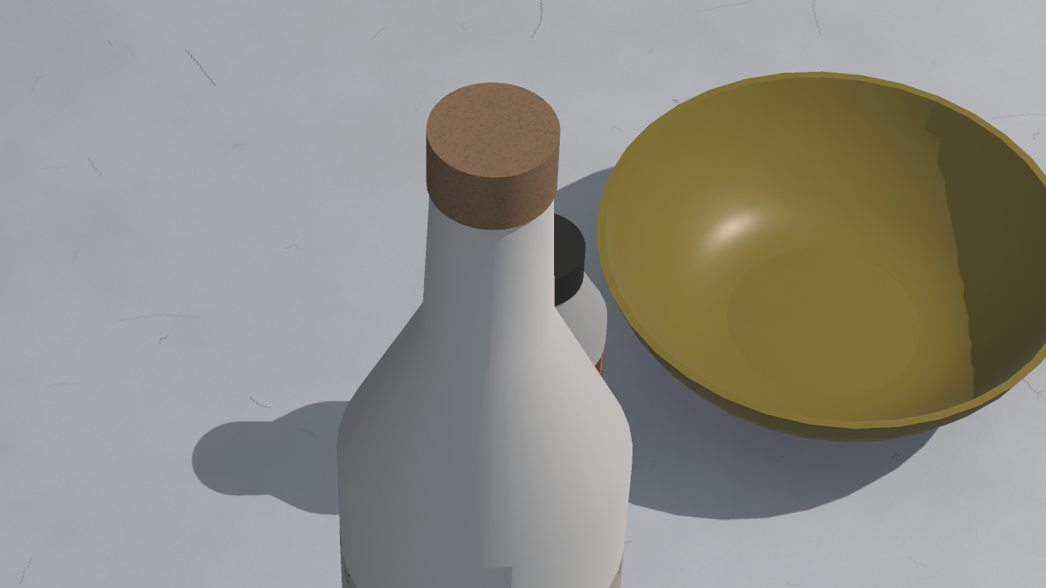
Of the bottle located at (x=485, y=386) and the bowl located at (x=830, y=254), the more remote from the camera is the bowl.
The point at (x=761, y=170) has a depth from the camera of 97.1 centimeters.
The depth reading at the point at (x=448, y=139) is 58.2 centimeters.
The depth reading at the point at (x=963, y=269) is 95.1 centimeters.
